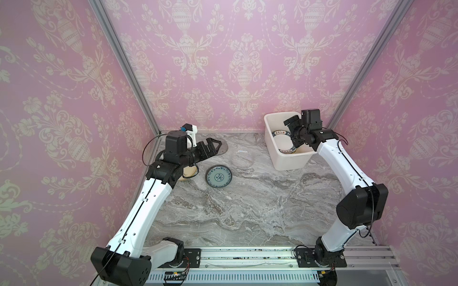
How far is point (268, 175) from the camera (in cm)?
101.9
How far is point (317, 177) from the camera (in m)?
1.012
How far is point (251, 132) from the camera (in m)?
1.241
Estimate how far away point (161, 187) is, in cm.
46.7
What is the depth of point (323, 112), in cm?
115.1
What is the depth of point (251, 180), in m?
0.998
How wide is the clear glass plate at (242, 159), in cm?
12.9
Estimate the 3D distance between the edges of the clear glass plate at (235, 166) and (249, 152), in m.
0.132
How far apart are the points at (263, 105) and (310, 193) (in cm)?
57.8
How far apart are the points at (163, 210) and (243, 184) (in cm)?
43.2
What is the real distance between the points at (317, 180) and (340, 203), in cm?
52.0
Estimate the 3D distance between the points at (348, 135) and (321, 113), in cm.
21.3
